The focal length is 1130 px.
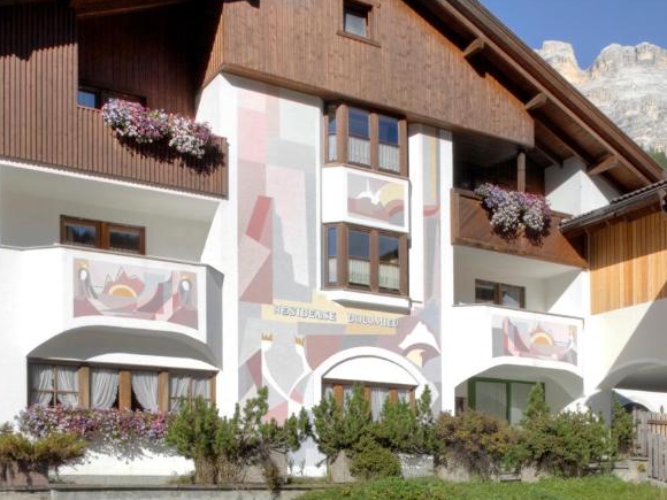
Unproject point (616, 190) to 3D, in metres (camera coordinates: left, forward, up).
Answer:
(-7.78, 31.14, 1.65)

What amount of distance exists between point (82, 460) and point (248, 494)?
433cm

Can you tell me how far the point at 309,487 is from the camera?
19.4m

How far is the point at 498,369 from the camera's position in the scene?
2779 centimetres

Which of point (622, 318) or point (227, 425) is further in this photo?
point (622, 318)

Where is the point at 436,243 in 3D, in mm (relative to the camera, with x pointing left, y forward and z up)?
(-2479, 27275, 169)

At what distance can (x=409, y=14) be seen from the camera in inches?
1093

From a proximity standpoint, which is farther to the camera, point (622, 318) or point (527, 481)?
point (622, 318)

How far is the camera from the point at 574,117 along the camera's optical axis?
96.4ft

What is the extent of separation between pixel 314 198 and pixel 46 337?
7.26 m

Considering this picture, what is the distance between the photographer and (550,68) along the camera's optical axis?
28.8 meters

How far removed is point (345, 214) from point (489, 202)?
181 inches

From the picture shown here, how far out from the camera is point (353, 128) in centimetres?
2643

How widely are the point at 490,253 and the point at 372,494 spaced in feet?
41.3

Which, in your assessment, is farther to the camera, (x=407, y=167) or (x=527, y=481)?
(x=407, y=167)

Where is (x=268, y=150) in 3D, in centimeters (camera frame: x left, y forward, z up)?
(145, 2511, 223)

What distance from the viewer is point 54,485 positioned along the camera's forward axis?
17.9 m

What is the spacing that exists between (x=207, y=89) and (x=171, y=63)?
108cm

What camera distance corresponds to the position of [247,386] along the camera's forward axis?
77.9 feet

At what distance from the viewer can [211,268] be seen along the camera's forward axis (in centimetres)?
2323

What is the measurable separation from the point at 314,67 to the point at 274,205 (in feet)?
11.0
